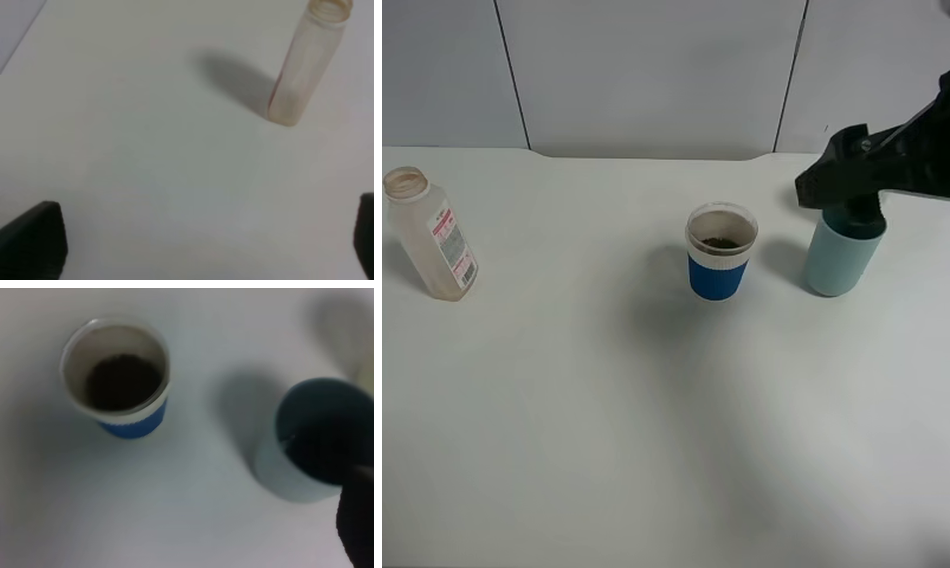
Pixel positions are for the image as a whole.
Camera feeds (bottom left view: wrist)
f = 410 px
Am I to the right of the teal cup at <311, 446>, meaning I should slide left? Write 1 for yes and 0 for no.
0
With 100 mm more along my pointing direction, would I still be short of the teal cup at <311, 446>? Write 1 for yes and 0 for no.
1
